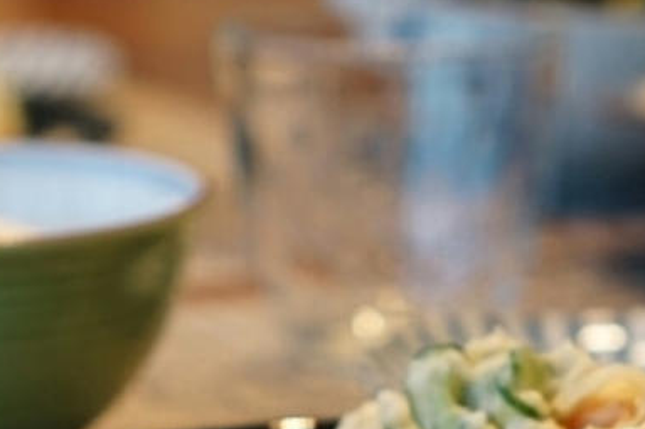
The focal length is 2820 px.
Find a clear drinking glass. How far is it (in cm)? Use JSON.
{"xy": [386, 164], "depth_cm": 83.5}
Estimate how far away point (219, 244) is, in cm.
93.0
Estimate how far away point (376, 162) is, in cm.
83.5
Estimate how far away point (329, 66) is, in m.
0.806
